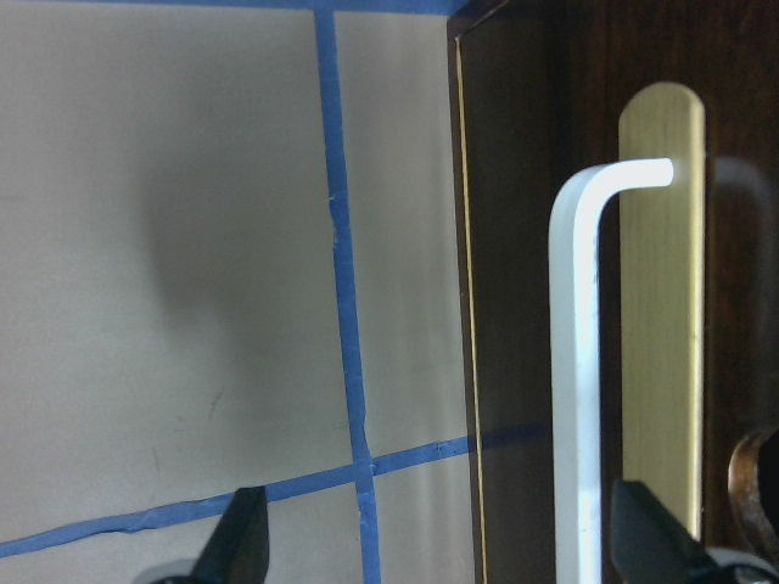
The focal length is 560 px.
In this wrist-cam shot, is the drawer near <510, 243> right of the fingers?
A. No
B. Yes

B

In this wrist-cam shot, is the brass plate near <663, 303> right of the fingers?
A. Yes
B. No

A

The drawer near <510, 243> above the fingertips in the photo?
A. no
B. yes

B

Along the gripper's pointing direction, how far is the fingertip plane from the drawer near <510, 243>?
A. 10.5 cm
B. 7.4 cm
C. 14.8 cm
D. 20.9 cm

A

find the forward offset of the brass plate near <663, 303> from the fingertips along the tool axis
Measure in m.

0.006 m.

